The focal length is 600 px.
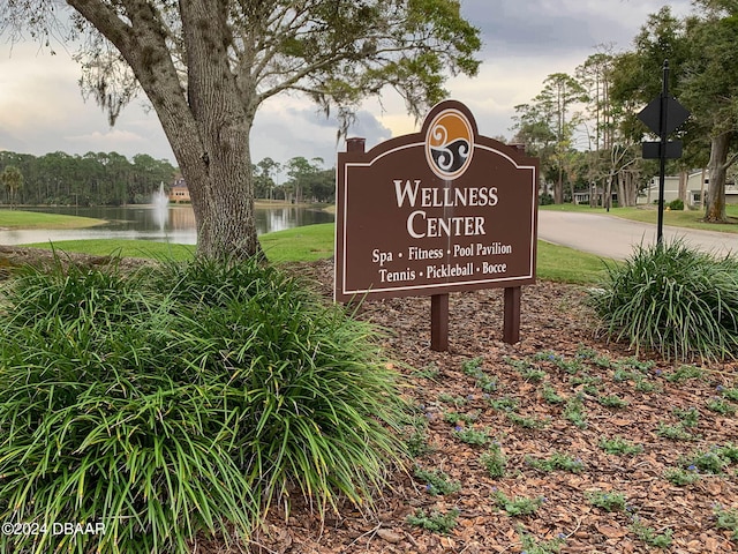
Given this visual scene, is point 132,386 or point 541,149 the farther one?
point 541,149

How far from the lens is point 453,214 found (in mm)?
5133

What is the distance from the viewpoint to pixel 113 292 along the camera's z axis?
411cm

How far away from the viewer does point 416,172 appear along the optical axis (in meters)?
4.88

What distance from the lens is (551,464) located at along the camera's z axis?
3484 mm

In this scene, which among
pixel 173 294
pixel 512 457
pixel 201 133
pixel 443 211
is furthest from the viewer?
pixel 201 133

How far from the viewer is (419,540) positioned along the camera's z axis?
2.74 metres

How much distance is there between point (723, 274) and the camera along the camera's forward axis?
18.7 ft

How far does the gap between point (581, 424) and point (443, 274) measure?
1695mm

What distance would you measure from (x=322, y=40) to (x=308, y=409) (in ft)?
51.5

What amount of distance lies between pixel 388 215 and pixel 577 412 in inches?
80.0

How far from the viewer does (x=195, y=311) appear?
362cm

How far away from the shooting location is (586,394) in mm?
4527

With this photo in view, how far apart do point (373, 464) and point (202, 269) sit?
2.30 metres

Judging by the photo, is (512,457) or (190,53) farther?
(190,53)

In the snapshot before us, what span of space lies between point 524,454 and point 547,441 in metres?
0.28

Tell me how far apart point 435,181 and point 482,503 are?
2.75 m

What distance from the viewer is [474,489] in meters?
3.18

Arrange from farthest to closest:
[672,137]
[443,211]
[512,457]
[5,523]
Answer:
[672,137]
[443,211]
[512,457]
[5,523]

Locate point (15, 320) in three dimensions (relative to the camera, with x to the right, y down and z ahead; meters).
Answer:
(-2.29, 0.28, 3.86)

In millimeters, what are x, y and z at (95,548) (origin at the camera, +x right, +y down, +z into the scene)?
(-1108, 1099, 2414)

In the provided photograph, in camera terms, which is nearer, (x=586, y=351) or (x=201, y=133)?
(x=586, y=351)

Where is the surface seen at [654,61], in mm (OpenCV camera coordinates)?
(12438, -9372, 26000)
